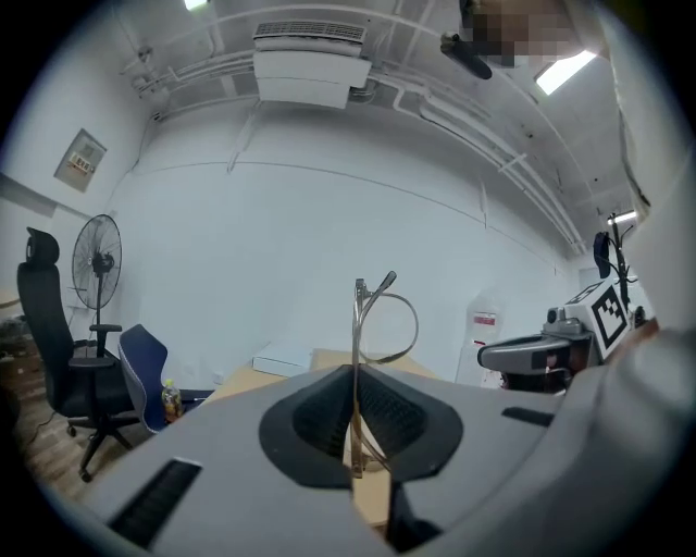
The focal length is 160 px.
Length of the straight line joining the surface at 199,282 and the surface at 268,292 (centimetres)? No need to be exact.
54
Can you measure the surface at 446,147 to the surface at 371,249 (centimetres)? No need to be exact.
178
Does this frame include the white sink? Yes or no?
No
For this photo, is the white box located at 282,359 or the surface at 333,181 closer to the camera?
white box located at 282,359
